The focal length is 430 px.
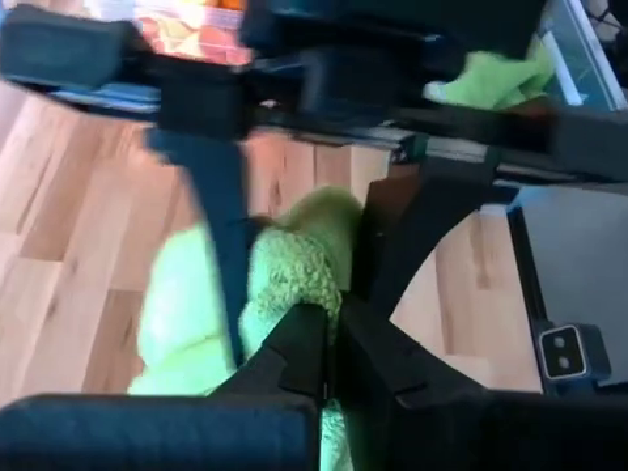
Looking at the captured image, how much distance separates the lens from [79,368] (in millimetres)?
326

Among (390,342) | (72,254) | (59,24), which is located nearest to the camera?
(390,342)

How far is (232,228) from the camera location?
0.12 metres

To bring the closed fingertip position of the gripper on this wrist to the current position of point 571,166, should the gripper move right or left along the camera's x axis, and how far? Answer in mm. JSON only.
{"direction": "right", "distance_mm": 65}

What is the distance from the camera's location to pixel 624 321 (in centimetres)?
153.8

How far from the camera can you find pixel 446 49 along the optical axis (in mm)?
110

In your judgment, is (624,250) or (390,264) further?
(624,250)

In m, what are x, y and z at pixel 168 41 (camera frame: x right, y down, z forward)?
(-0.128, -0.171, 0.366)

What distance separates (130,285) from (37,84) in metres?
0.29

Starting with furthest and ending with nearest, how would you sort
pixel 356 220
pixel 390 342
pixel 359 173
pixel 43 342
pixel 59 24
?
pixel 359 173
pixel 43 342
pixel 356 220
pixel 59 24
pixel 390 342

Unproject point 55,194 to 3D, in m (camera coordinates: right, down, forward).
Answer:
(-0.246, -0.039, 0.390)

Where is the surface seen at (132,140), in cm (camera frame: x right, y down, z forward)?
(-19.1, -10.0, 43.6)

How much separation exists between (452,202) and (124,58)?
0.10m

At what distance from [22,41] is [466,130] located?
0.408ft

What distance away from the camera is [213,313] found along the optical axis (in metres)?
0.15

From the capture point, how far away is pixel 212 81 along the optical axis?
115mm

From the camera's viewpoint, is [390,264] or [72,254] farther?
[72,254]

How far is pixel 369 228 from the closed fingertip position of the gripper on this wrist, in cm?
5.0

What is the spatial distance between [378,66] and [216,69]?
44 millimetres

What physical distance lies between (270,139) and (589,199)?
177.4cm

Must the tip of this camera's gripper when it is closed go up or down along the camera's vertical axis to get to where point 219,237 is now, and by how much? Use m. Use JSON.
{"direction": "up", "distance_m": 0.019}

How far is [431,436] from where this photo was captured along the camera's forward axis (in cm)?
4.9

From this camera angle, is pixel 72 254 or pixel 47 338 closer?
pixel 47 338

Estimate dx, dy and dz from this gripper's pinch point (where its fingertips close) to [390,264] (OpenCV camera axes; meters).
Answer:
(0.019, -0.011, 0.022)

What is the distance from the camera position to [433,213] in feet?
0.41

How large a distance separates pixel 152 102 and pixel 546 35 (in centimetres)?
49.9

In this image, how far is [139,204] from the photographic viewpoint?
40.4cm
